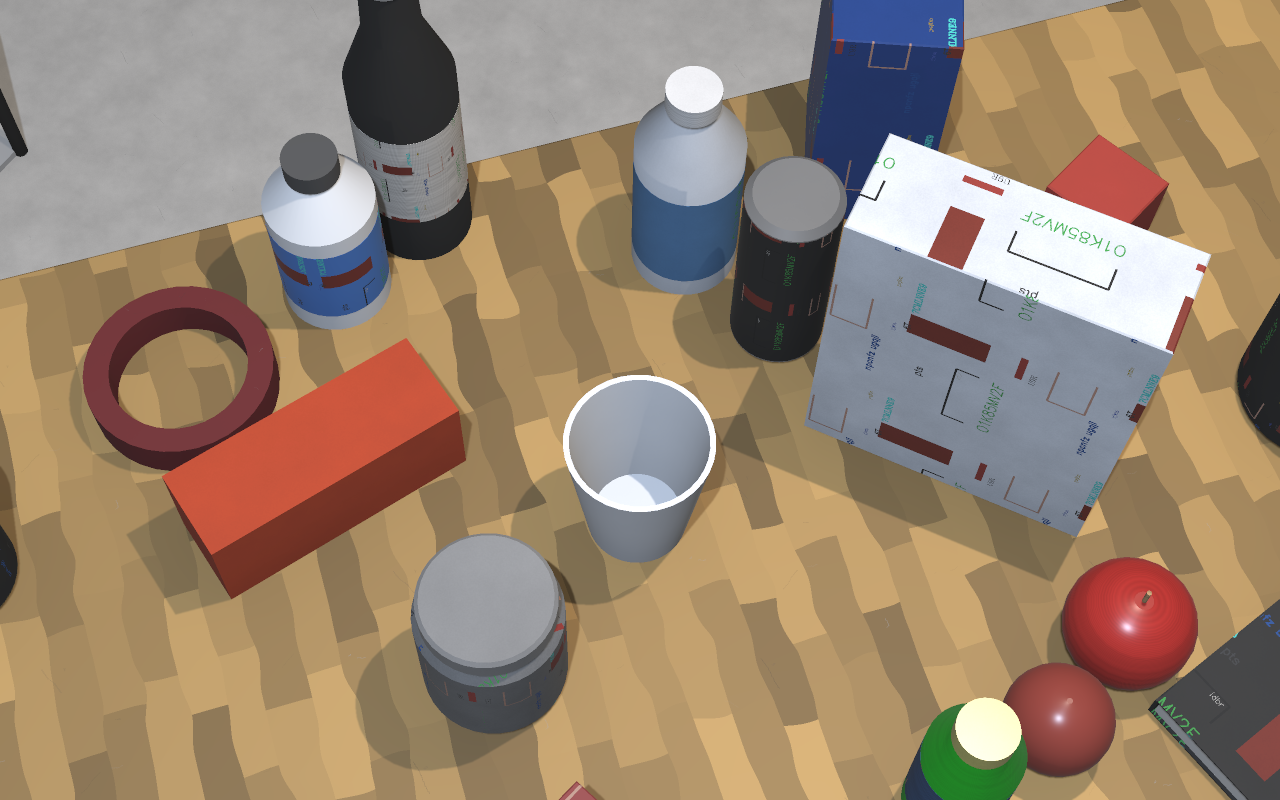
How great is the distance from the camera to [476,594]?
93.1cm

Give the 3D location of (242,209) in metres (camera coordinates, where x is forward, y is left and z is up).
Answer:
(2.211, 0.452, 0.217)

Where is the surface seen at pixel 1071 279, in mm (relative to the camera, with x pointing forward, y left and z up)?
(892, -198, 55)

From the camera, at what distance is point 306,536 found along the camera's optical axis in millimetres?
1026

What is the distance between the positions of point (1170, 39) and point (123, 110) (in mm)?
1416

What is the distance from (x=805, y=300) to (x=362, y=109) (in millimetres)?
254

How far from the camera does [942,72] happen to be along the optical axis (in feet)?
3.346

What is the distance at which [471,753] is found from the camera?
0.994 meters

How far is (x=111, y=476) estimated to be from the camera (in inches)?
41.85

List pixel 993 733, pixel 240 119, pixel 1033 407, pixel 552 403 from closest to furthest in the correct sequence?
pixel 993 733
pixel 1033 407
pixel 552 403
pixel 240 119

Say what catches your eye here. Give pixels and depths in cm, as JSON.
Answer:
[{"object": "cup", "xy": [638, 463], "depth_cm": 105.6}, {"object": "can", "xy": [786, 257], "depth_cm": 100.1}]

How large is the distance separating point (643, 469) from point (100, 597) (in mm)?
297

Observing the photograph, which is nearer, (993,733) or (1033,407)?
(993,733)

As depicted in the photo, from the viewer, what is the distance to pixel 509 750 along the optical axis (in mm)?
995

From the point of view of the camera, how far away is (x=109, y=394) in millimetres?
1060

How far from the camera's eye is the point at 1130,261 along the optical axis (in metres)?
0.897

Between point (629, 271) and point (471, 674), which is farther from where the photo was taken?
point (629, 271)

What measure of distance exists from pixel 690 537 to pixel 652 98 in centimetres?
131.3
